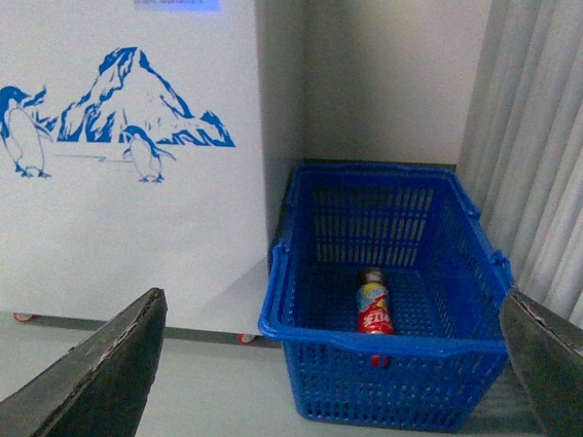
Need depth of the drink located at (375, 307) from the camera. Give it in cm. In this image, the depth of the drink located at (375, 307) is roughly 75.6 cm.
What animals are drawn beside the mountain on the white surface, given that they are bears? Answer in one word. Penguins
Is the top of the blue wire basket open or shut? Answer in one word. Open
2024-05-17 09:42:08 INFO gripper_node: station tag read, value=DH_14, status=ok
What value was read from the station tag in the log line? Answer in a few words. DH_14
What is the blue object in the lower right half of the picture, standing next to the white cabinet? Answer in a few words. A wire basket
